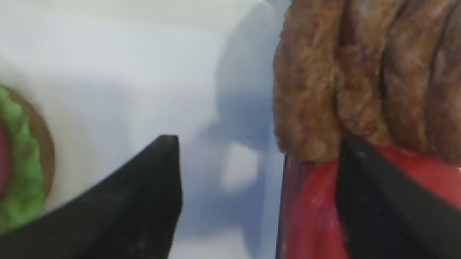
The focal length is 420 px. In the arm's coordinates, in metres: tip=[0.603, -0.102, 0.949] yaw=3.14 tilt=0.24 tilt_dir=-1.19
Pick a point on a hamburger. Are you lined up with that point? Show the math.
Hamburger: at (17, 143)
Going straight down, the gripper lands at: (269, 129)
Offset right in the picture ~ -0.130 m
Offset up in the picture ~ -0.023 m
Picture right, in the arm's axes = (cos(yaw), sin(yaw)) = (cos(3.14), sin(3.14)) = (-1.000, 0.002)
Picture up, in the arm's axes = (-sin(yaw), cos(yaw)) = (-0.002, -1.000)
Move = offset right * picture right + offset up * picture up = -0.130 * (-1.000, 0.002) + (-0.023) * (-0.002, -1.000) = (0.130, 0.023) m
New position = tip + move = (0.603, -0.102) + (0.130, 0.023) = (0.733, -0.079) m
Distance to move = sqrt(0.130**2 + 0.023**2) = 0.132 m
Lined up (within 0.02 m)? 0.132 >= 0.02, so no
